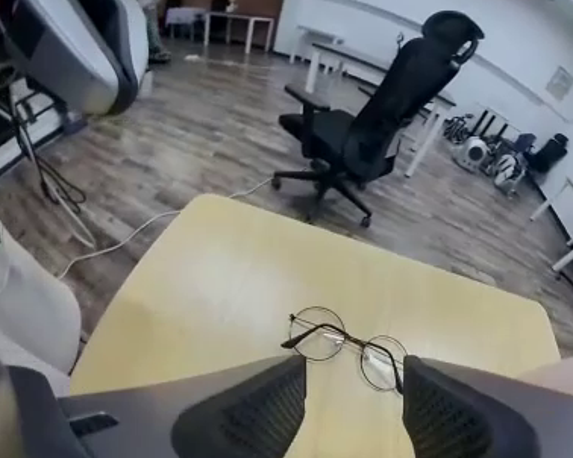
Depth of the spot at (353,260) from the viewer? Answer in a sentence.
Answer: I'd say 28 cm.
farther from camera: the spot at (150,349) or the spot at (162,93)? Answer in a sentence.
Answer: The spot at (162,93) is the more distant one.
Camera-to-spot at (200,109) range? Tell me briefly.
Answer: About 231 cm from the camera.
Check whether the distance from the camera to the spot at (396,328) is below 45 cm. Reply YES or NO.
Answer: YES
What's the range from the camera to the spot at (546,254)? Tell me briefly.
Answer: About 153 cm from the camera.
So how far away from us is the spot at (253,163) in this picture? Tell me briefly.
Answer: 178 cm or so.
